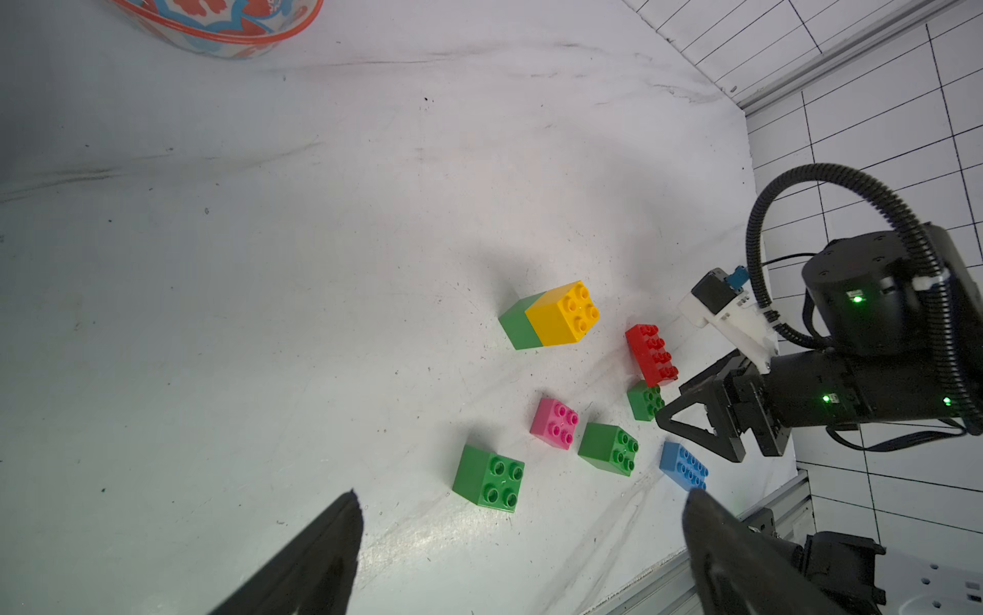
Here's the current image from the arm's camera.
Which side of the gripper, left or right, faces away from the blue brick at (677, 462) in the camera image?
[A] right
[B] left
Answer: B
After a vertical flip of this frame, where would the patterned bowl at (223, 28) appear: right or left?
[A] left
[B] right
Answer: A
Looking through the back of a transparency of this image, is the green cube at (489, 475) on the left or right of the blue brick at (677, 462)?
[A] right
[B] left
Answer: A
